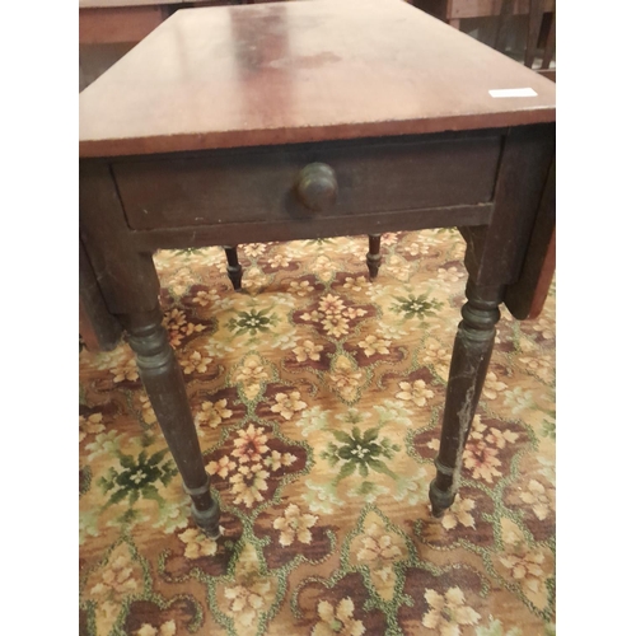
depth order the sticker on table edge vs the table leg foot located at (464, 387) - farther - The table leg foot.
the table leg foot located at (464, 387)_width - 0.047 meters.
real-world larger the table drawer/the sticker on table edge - The table drawer.
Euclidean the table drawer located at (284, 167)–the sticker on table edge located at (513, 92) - 0.287 meters.
